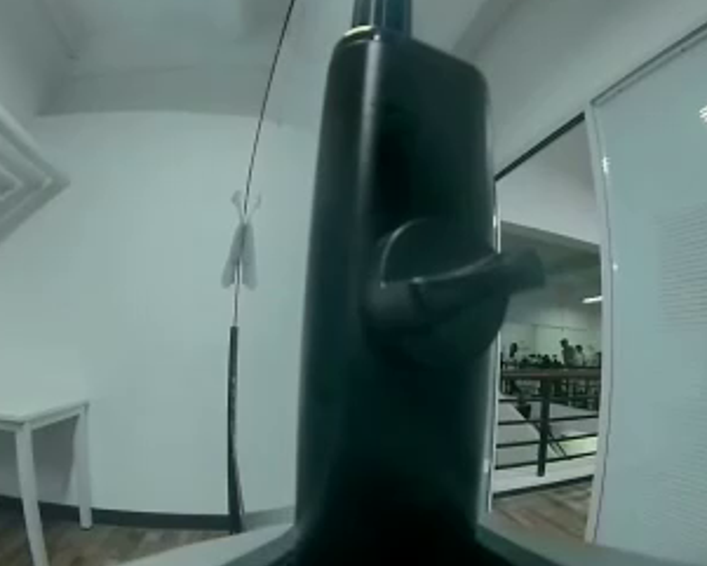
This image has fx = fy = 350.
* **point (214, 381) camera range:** 1.87 meters
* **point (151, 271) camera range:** 1.93 meters
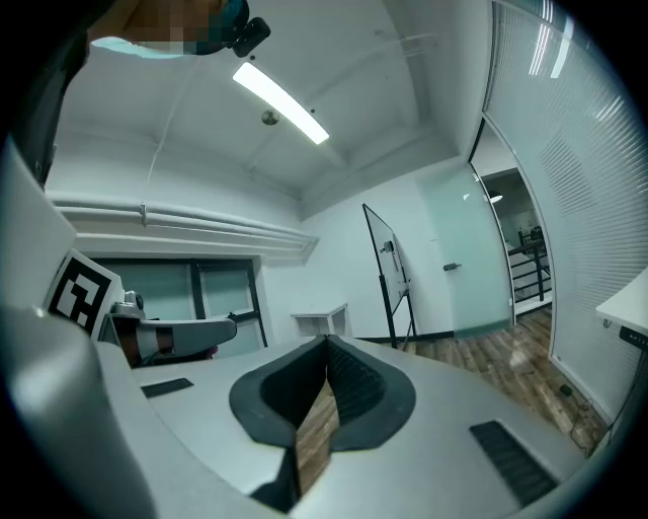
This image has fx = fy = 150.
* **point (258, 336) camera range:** 2.24 meters
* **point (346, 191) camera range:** 2.70 meters
